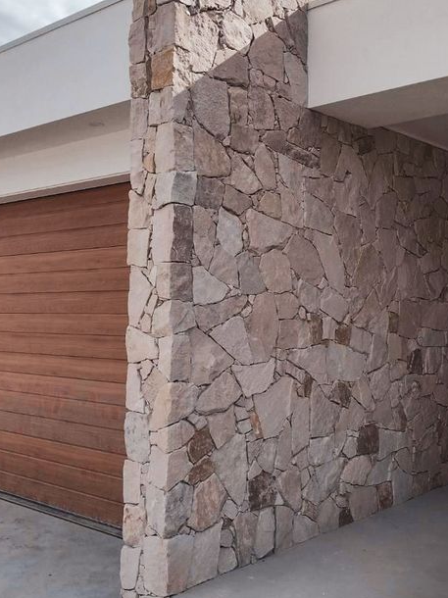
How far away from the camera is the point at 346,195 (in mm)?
4572

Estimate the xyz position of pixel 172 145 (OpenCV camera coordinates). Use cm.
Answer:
(-25, -74, 345)

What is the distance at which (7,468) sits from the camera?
242 inches

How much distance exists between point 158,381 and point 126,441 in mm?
368

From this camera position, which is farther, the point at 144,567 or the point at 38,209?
the point at 38,209

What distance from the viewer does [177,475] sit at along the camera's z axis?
345cm

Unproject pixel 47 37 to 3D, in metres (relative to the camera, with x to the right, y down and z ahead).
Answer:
(-1.25, -1.85, 5.07)

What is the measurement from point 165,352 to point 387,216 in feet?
7.29

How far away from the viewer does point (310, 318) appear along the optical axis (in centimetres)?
427

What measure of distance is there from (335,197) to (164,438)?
1.93 m

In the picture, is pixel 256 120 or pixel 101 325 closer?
pixel 256 120

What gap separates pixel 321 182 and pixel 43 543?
2.93m

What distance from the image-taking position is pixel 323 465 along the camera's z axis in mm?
4353

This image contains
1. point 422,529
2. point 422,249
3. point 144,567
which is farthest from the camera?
point 422,249

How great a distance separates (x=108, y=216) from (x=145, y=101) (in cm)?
181

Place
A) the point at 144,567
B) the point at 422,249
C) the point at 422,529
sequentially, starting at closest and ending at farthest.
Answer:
1. the point at 144,567
2. the point at 422,529
3. the point at 422,249

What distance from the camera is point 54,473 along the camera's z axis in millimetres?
5663

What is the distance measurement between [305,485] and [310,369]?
669 mm

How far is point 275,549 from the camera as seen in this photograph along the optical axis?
4012 millimetres

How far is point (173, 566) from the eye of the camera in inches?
135

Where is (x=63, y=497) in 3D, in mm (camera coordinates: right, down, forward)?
(-1202, 1484, 5561)

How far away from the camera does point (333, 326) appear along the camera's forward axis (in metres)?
4.44

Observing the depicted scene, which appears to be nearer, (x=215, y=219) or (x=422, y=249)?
(x=215, y=219)
